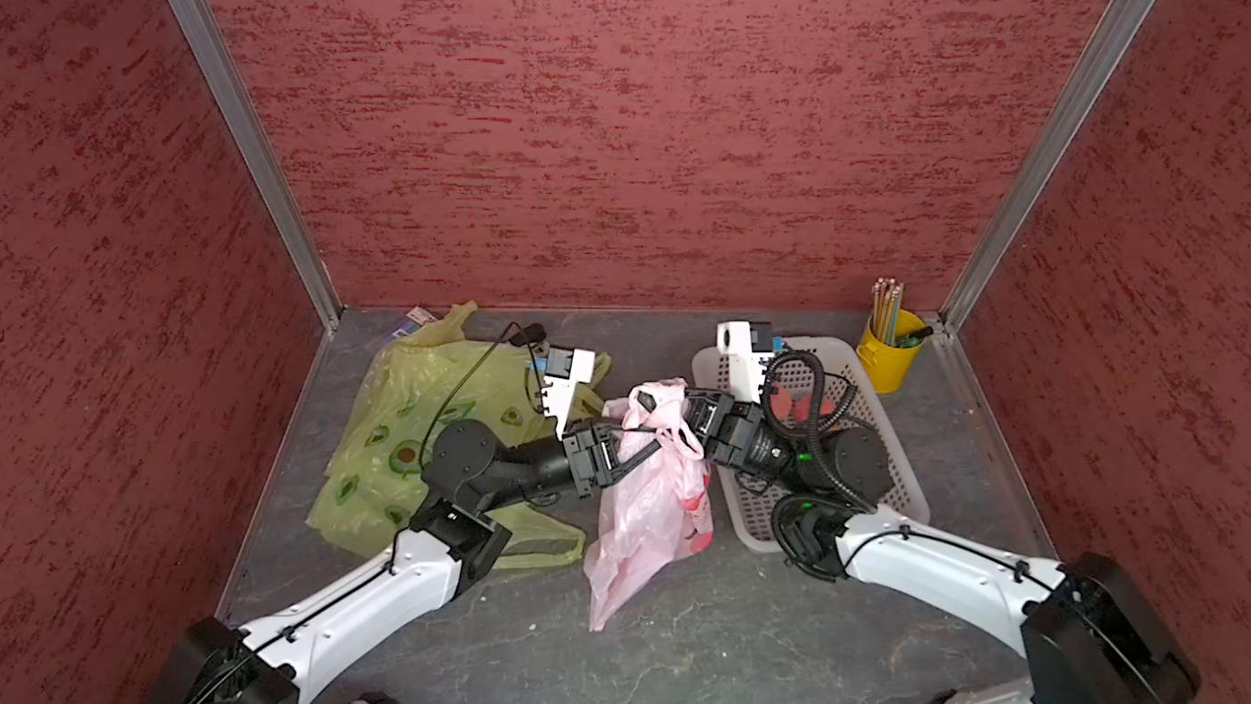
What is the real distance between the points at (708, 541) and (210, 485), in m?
0.690
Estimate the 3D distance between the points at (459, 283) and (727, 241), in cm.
50.1
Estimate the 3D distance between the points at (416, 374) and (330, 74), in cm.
44.4
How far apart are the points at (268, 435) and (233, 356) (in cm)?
16.5
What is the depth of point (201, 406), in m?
0.874
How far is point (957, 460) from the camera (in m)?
1.041
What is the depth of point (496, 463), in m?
0.560
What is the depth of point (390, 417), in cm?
100.4
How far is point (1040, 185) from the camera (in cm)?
102.6
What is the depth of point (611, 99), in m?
0.934
